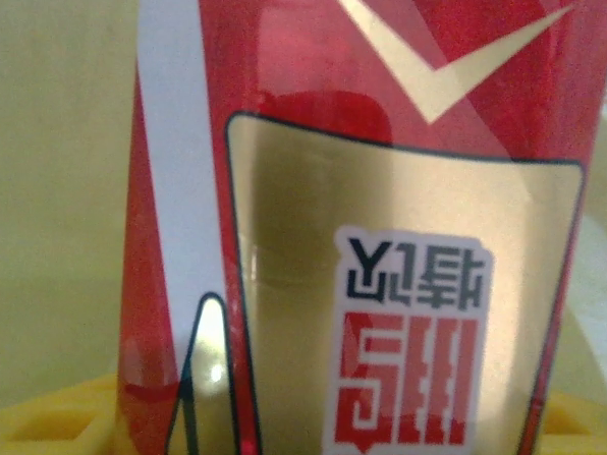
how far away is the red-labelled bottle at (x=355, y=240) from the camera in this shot 54 millimeters
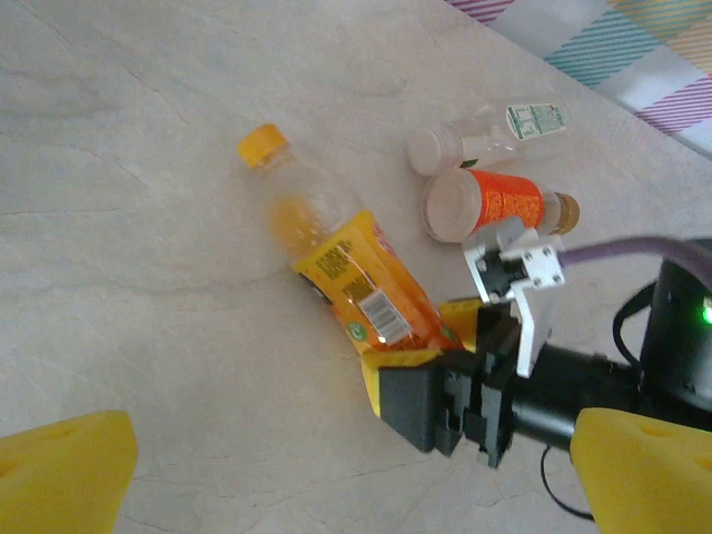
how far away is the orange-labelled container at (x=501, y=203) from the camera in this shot 331 millimeters
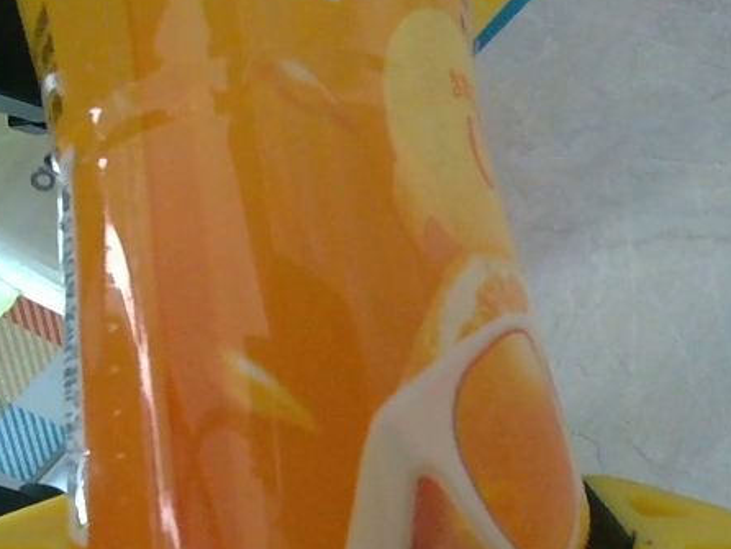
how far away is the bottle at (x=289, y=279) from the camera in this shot 58 millimeters
